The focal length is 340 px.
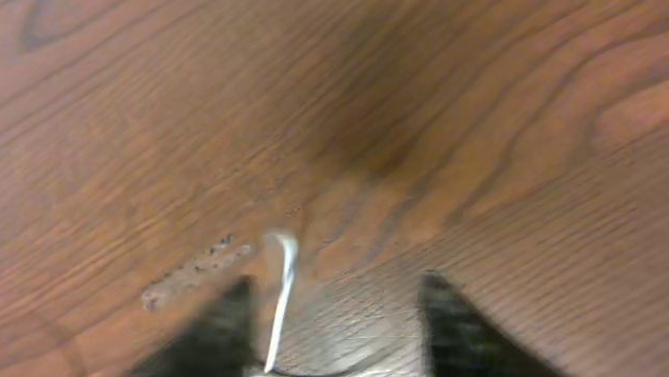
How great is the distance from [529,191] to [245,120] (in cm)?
16.4

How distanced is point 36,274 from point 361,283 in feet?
0.752

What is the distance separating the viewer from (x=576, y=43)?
6.83 inches

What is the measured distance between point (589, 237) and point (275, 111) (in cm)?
17.9

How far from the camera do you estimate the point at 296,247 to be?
197 mm

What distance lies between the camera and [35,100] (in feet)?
0.808

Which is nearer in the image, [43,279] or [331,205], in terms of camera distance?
[331,205]

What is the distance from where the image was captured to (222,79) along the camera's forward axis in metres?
0.215

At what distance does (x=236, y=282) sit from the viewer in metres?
0.203

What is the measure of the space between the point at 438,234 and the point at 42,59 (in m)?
0.303

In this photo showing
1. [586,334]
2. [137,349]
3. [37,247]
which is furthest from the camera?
[37,247]

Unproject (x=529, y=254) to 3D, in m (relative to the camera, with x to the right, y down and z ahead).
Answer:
(0.098, 0.033, 0.171)

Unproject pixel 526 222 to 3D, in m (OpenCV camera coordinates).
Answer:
(0.097, 0.017, 0.173)

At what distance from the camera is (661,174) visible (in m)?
0.162

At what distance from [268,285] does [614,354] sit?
176 mm

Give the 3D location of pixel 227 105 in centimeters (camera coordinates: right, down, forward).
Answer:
(-6.7, -5.2, 21.3)

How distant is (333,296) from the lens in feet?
0.625

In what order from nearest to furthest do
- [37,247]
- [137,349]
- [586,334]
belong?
1. [586,334]
2. [137,349]
3. [37,247]

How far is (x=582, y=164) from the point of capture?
0.555 feet

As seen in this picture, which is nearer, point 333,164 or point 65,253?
point 333,164

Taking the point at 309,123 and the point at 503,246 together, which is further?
the point at 309,123

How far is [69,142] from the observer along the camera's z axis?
0.237m
